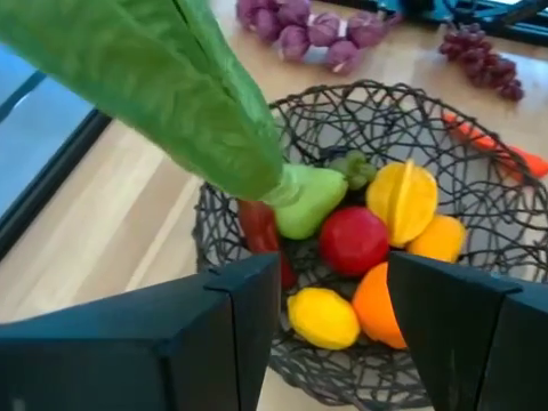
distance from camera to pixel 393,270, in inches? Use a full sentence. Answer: Pixel 393,270 appears at a camera distance of 4.1 inches.
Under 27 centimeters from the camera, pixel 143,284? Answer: No.
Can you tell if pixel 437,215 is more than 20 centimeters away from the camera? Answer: Yes.
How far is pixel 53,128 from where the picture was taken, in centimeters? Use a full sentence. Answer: Pixel 53,128 is at a depth of 165.7 centimeters.
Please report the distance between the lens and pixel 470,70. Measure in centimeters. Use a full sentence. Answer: The camera is separated from pixel 470,70 by 53.8 centimeters.
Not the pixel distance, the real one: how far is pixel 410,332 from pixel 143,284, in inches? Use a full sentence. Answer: The distance separating pixel 410,332 and pixel 143,284 is roughly 13.9 inches.
